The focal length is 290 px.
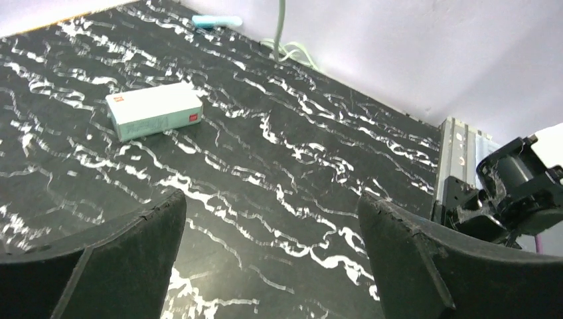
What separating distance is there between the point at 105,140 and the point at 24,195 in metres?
0.104

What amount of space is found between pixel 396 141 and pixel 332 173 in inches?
6.56

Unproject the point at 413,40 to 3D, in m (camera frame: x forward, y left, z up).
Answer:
(0.546, -0.263, 0.234)

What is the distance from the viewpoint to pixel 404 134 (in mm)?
533

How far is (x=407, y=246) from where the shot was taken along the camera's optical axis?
9.5cm

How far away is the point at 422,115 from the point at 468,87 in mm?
100

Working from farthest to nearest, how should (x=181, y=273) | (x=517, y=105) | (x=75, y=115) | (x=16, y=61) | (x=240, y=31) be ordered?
(x=240, y=31), (x=517, y=105), (x=16, y=61), (x=75, y=115), (x=181, y=273)

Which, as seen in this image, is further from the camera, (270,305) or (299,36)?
(299,36)

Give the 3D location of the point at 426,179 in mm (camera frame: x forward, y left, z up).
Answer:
(466, -245, -27)

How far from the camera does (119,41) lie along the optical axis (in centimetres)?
51.4

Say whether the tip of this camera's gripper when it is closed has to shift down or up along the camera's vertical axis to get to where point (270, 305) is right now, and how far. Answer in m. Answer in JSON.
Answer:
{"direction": "down", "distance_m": 0.125}

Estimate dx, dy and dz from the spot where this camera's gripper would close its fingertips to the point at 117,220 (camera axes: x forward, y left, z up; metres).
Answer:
(-0.049, 0.054, -0.003)

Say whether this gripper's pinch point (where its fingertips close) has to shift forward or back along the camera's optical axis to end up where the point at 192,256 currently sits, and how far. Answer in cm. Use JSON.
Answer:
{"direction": "forward", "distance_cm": 14.9}

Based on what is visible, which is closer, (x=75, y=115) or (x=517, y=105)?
(x=75, y=115)

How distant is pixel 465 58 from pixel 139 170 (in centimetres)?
58.4

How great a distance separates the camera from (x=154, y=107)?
0.380 metres

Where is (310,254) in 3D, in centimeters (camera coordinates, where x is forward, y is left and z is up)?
(33.1, -3.9, -10.7)

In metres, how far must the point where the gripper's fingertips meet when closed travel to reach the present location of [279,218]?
0.210

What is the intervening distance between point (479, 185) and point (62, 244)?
1.876ft

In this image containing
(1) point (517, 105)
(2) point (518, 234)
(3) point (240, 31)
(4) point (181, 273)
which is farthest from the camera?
(3) point (240, 31)

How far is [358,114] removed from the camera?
0.539m

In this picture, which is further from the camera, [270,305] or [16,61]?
[16,61]

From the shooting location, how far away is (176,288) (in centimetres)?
27.5

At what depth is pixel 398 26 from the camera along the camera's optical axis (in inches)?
21.33

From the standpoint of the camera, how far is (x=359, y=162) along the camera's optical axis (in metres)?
0.454

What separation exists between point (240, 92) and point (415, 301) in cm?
45.5

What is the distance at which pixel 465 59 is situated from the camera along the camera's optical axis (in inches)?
20.73
